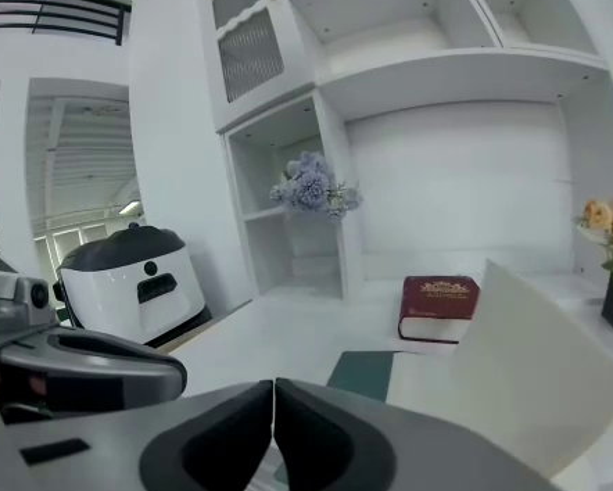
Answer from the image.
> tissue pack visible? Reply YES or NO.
NO
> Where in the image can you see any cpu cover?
I can't find the cpu cover in this picture.
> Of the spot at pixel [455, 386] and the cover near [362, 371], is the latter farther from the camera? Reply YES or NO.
YES
